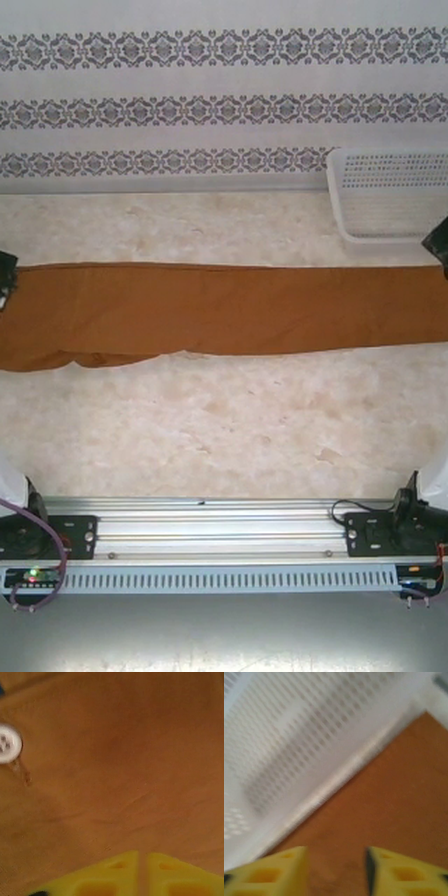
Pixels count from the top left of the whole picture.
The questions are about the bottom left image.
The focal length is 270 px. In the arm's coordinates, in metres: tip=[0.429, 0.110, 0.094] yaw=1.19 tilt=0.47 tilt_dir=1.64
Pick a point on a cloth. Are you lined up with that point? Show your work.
Cloth: at (152, 749)
Spot straight below the gripper: (91, 796)
Error right in the image ≈ 0.039 m
Error up in the image ≈ 0.024 m
Image right, in the arm's axes = (cos(yaw), sin(yaw)) = (cos(1.19), sin(1.19)) = (0.372, 0.928)
Image up, in the arm's axes = (-sin(yaw), cos(yaw)) = (-0.928, 0.372)
Move = error right * image right + error up * image up = 0.039 * (0.372, 0.928) + 0.024 * (-0.928, 0.372) = (-0.008, 0.045) m
New position = tip + move = (0.429, 0.110) + (-0.008, 0.045) = (0.421, 0.155) m
Distance to move = sqrt((-0.008)^2 + 0.045^2) = 0.046 m
Lined up (within 0.02 m)? 0.046 >= 0.02, so no
